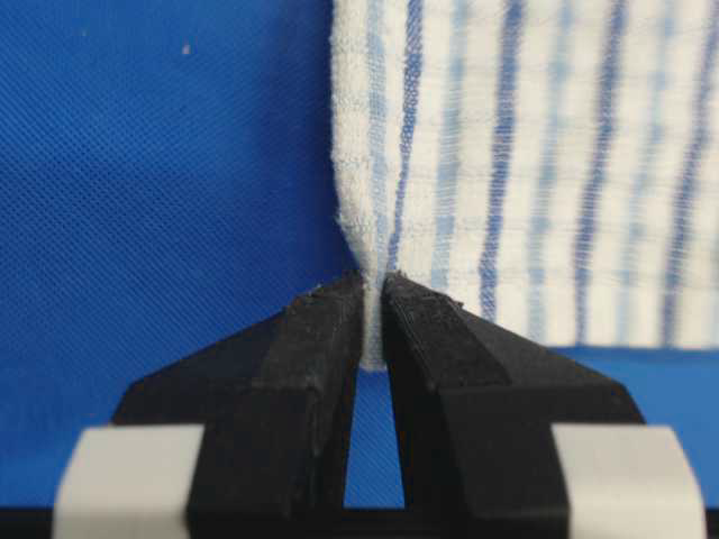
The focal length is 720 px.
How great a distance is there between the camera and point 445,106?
0.19 meters

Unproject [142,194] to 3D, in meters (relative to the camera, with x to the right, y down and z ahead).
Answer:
(-0.052, -0.018, 0.180)

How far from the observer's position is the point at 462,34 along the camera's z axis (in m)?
0.18

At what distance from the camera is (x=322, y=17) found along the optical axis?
0.18 meters

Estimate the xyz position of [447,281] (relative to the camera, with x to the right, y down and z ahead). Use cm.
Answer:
(2.6, 0.4, 18.8)

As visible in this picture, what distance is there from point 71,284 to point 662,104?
0.530 ft

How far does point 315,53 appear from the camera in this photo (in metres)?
0.18

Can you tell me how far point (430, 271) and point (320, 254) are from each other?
0.03 meters

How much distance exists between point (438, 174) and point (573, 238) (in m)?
0.04

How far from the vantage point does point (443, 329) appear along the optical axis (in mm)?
106

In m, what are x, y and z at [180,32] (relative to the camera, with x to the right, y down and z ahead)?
(-0.041, -0.057, 0.174)

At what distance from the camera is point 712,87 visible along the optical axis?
187 millimetres

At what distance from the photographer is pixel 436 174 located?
0.19 meters

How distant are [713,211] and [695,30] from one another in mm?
48

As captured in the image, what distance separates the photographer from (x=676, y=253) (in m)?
0.20

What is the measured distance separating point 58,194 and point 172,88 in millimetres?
39

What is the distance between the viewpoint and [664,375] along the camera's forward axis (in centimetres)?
20.1
